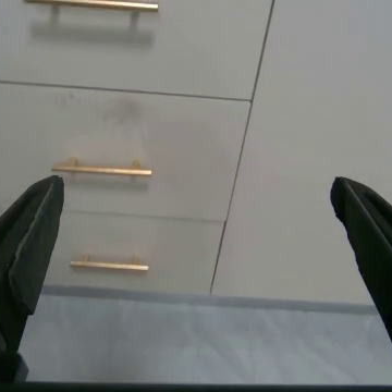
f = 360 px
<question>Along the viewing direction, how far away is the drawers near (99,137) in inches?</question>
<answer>20.0</answer>
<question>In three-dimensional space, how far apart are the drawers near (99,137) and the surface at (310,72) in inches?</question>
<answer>11.8</answer>
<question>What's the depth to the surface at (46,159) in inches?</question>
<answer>20.8</answer>
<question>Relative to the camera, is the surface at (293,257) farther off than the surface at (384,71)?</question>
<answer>yes</answer>
